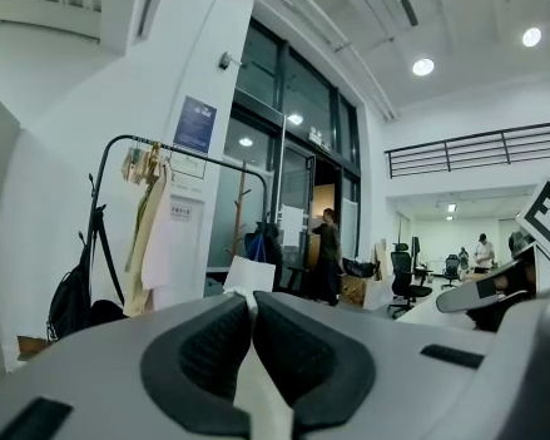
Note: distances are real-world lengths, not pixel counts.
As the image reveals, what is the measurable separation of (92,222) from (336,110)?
450.5 centimetres

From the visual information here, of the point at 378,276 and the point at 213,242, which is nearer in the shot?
the point at 213,242

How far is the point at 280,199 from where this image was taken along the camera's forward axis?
2441 mm

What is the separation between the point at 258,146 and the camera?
2.375 m

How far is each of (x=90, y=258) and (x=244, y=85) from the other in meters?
2.632

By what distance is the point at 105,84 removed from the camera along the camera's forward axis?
2.736ft

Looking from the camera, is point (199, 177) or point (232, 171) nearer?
point (199, 177)

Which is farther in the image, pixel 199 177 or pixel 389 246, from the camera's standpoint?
pixel 389 246

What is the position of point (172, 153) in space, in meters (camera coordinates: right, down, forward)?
(-0.759, -0.489, 1.230)

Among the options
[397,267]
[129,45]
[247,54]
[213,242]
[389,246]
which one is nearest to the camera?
[129,45]

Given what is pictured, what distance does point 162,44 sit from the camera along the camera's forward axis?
106.1 centimetres

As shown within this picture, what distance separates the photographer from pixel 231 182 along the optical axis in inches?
78.94

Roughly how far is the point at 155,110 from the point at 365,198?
429.2 cm

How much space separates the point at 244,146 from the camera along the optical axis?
221.3 cm

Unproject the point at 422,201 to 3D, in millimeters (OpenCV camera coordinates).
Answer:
(4275, -447, 4859)

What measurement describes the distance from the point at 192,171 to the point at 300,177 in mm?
1851

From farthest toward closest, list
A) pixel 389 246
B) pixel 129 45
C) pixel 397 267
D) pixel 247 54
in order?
pixel 389 246, pixel 397 267, pixel 247 54, pixel 129 45

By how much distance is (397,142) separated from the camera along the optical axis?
493.1 centimetres

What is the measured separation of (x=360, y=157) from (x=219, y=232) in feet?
12.846

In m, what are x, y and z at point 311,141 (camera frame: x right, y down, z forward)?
(0.592, -1.229, 2.833)

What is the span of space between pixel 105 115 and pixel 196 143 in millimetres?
713

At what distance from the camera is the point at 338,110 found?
146.20 inches

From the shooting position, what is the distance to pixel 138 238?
2.121 ft
